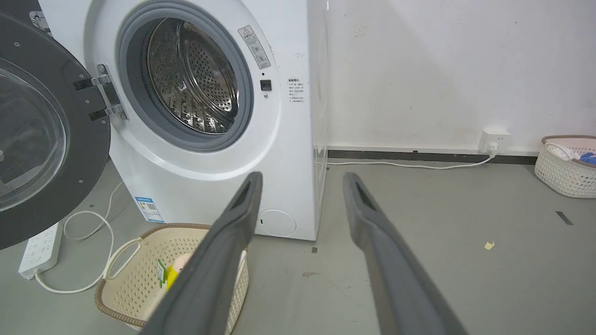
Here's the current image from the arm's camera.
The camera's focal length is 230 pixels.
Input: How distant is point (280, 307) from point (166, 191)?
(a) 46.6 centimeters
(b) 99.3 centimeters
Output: (a)
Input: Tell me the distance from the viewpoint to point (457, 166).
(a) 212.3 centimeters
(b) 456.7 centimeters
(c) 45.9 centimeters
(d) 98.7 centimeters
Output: (d)
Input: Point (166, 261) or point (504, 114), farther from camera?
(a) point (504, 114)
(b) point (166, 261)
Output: (a)
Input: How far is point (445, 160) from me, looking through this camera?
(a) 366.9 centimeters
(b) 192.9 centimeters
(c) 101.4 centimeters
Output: (c)
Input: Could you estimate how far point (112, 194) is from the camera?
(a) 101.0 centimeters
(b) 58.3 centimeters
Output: (a)
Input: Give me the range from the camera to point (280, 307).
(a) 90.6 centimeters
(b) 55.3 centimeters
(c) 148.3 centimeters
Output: (b)
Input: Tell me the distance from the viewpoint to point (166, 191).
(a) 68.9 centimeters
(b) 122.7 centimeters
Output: (a)
